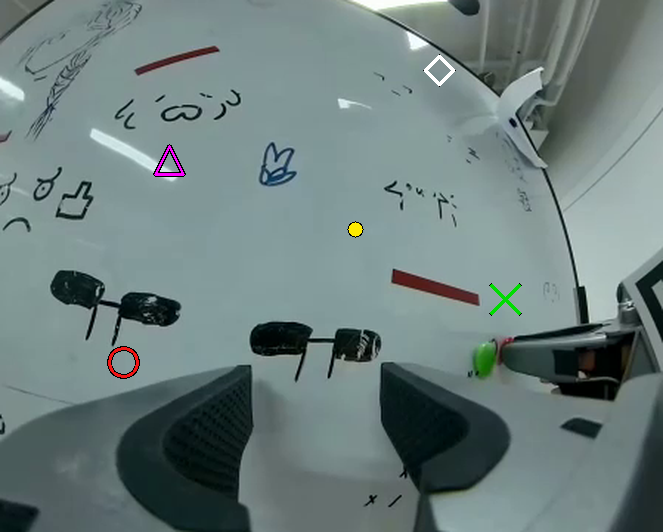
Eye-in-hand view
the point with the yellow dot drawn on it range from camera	15.2 centimeters.
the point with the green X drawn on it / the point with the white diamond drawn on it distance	42.4 centimeters.
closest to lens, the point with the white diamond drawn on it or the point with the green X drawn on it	The point with the green X drawn on it.
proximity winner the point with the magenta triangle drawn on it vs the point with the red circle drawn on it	The point with the red circle drawn on it.
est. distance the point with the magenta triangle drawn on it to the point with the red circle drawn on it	11.9 centimeters.
